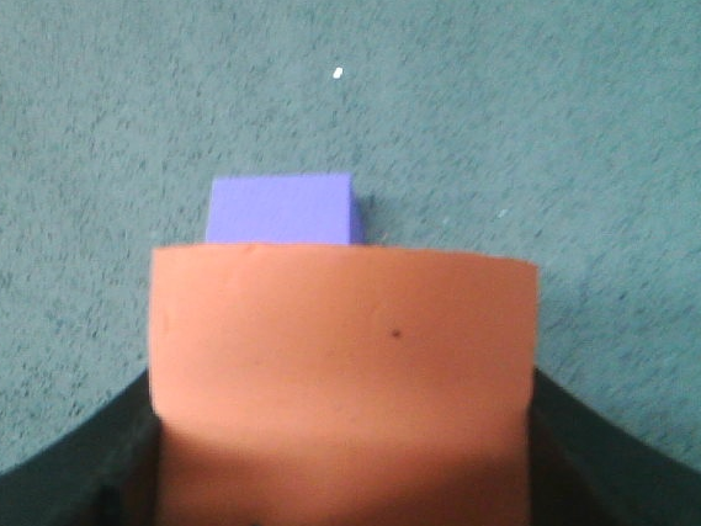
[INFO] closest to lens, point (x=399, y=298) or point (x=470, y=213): Point (x=399, y=298)
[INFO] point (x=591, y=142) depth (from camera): 312 millimeters
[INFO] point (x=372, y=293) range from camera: 81 millimeters
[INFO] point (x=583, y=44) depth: 338 millimeters
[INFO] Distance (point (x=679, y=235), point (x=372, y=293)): 255 millimeters
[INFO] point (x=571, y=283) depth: 283 millimeters
